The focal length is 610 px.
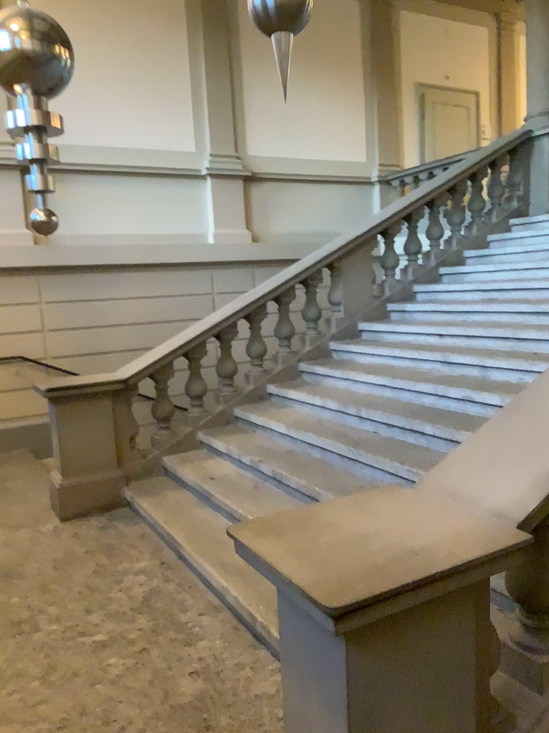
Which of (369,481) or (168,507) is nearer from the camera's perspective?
(369,481)

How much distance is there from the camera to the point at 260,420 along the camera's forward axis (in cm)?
470

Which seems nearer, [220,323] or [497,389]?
[497,389]

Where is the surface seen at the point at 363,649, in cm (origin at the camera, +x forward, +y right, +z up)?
(136, 20, -65)

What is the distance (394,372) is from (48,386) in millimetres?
2496

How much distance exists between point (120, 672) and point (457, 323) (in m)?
3.39

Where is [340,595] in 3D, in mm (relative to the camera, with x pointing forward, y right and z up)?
(1229, 135, -477)

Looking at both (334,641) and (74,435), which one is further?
(74,435)

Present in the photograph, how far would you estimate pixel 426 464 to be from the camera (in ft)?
11.0

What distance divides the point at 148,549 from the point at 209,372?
164 cm

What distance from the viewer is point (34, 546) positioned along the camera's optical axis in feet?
12.8

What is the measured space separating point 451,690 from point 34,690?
177 cm

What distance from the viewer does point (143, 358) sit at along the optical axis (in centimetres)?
469

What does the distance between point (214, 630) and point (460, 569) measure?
179 cm

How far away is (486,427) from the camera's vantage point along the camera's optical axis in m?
1.93

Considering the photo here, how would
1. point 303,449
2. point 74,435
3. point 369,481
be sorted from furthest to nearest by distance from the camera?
point 74,435
point 303,449
point 369,481

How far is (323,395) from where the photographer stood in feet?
14.9

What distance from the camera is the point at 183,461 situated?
4.73 meters

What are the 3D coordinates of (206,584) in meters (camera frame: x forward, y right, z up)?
(3.20, -0.35, -1.18)

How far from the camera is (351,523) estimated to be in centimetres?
154

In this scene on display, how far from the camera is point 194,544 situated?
3494 millimetres

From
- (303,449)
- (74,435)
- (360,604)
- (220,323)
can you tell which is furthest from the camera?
(220,323)

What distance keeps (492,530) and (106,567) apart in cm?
268
